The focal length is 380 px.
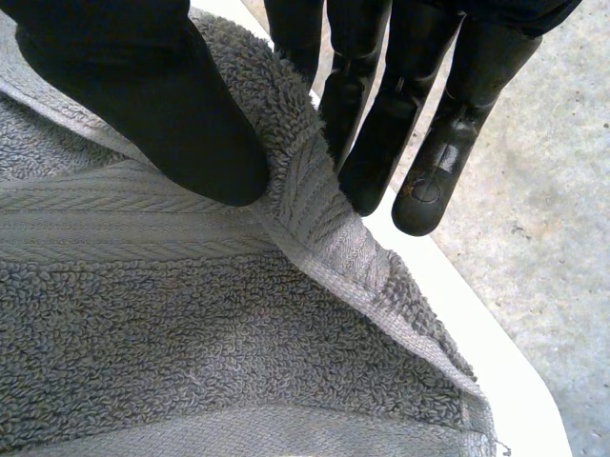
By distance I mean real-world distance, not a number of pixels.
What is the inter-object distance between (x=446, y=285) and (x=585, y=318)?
0.202 metres

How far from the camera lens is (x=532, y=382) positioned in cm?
54.0

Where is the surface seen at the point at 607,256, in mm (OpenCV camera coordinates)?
(412, 42, 501)

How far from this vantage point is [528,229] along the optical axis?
53.4 cm

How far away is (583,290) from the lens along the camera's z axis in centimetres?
52.2

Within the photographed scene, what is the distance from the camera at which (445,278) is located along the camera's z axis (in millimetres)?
549

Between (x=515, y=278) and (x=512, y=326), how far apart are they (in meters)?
0.078

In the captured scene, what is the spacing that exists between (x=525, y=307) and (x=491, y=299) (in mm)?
47

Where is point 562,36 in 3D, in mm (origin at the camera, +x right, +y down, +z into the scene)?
(328, -237, 467)

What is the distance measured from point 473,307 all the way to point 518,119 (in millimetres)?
274

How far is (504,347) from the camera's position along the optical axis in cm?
54.7

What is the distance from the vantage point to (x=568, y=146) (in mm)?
491

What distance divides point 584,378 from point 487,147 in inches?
14.60

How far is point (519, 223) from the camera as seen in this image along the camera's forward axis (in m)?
0.536

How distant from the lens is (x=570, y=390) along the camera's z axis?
0.561 metres

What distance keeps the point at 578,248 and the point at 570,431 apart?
295mm

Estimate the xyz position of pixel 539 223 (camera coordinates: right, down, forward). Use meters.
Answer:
(0.336, -0.003, 0.525)

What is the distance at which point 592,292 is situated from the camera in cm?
51.8
